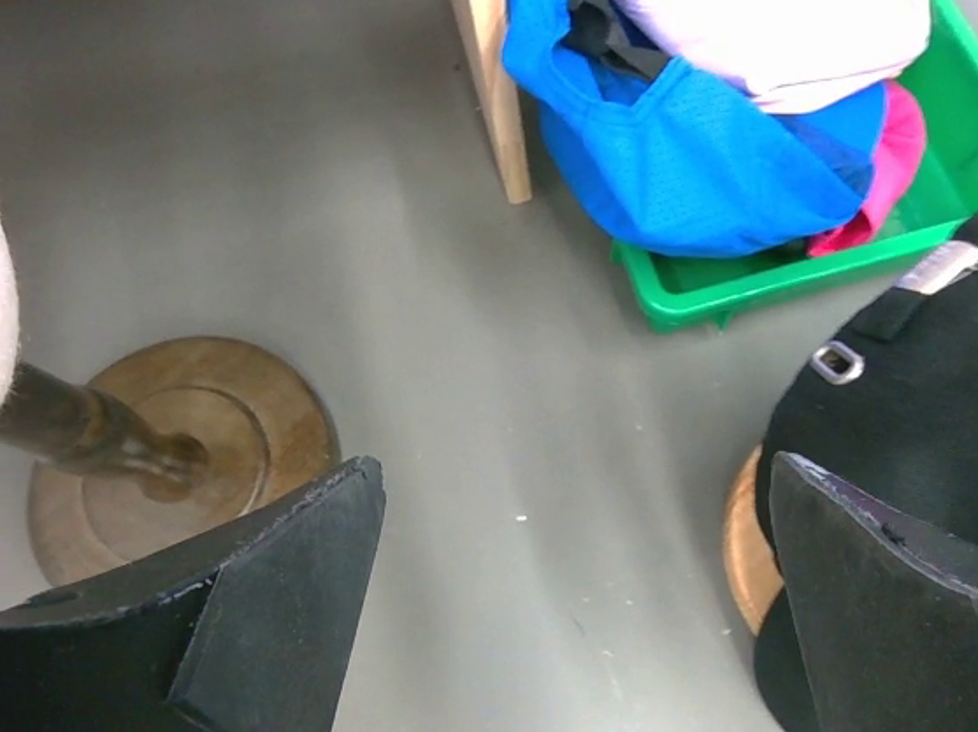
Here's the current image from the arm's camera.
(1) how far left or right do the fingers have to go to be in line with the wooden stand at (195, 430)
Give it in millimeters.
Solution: Roughly 195 mm to the left for the wooden stand at (195, 430).
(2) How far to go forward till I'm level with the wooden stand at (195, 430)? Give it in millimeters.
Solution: About 124 mm.
